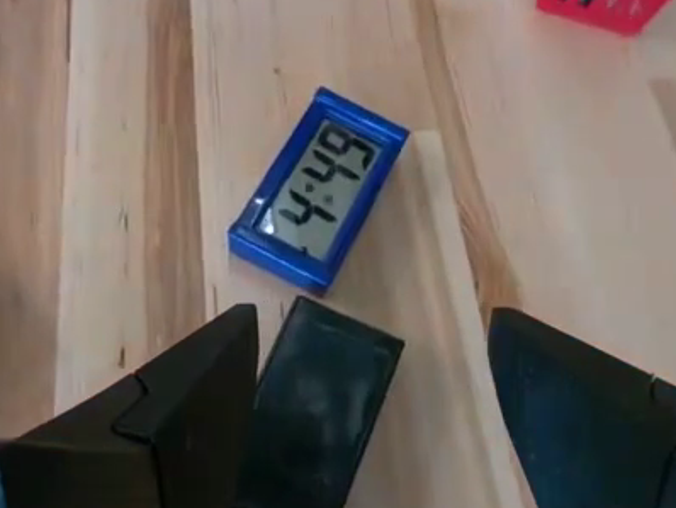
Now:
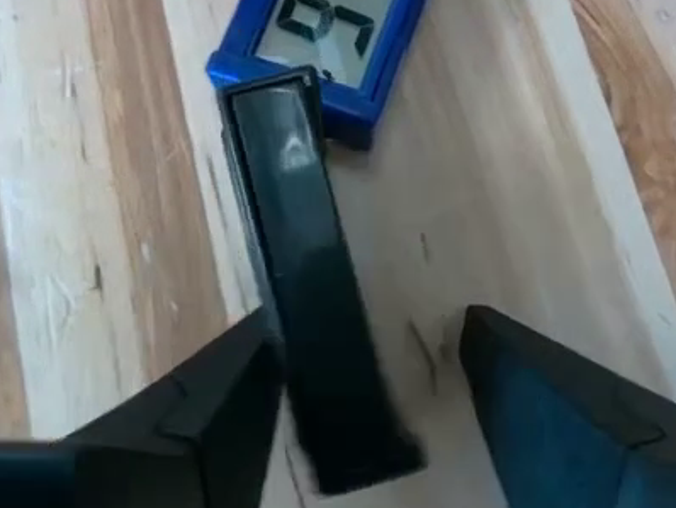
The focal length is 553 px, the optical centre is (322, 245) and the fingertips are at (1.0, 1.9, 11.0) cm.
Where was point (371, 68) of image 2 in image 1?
[331, 248]
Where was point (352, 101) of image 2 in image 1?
[317, 270]
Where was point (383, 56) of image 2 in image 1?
[340, 241]
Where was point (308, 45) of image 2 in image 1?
[294, 226]
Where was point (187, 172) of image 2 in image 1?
[198, 294]
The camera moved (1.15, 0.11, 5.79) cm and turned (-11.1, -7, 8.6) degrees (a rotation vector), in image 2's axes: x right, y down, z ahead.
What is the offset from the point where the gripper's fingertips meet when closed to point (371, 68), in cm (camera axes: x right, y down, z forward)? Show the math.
Match in image 1: (331, 248)
Lens distortion: small
With the camera's turn undone = (331, 248) rotated by (11.1, 7, -8.6) degrees = (392, 133)
Shift in y = 133 - 68 = 65 px
Pixels from centre = 133 - 245 = -112 px
Depth = (focal length * move down - pixels from centre * move ahead) / shift = (553 * 0.11 - (-112) * 5.79) / 65 = (60.83 - (-648.48)) / 65 = 709.31 / 65 = 10.9 cm
Right of the camera = (x - centre x) * depth / focal length = (371 - 322) * 10.9 / 553 = 1.0 cm
Down from the camera = (y - centre y) * depth / focal length = (68 - 245) * 10.9 / 553 = -3.5 cm
Offset = (right, down, depth) - fingertips = (1.0, -3.5, 10.9) - (1.0, 1.9, 11.0) = (0.0, -5.4, -0.1) cm
If I closed now, would that point be between the fingertips? no
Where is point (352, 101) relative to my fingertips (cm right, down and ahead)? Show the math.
Match in image 1: (317, 270)
Lens distortion: small
With the camera's turn undone = (317, 270) rotated by (11.1, 7, -8.6) degrees = (381, 158)
Shift in y = 158 - 101 = 57 px
Pixels from centre = 158 - 245 = -87 px
Depth = (focal length * move down - pixels from centre * move ahead) / shift = (553 * 0.11 - (-87) * 5.79) / 57 = (60.83 - (-503.73)) / 57 = 564.56 / 57 = 9.9 cm
Right of the camera = (x - centre x) * depth / focal length = (352 - 322) * 9.9 / 553 = 0.5 cm
Down from the camera = (y - centre y) * depth / focal length = (101 - 245) * 9.9 / 553 = -2.6 cm
Offset = (right, down, depth) - fingertips = (0.5, -2.6, 9.9) - (1.0, 1.9, 11.0) = (-0.5, -4.5, -1.1) cm
If I closed now, would that point be between the fingertips? no
